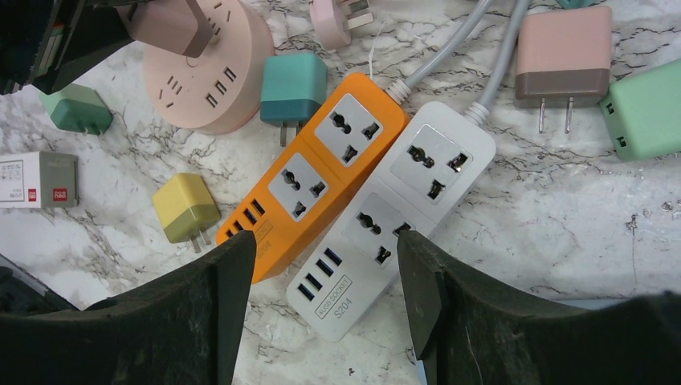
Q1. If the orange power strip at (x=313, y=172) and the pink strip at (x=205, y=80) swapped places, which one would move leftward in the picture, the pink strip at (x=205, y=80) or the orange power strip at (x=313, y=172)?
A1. The orange power strip

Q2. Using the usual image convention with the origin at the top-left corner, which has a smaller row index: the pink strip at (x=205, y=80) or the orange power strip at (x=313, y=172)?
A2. The pink strip

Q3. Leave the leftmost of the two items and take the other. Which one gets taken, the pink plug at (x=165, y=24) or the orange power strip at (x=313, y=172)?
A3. The orange power strip

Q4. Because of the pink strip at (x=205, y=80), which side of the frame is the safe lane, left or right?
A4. Right

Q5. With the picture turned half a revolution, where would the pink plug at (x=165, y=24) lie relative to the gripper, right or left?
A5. Right

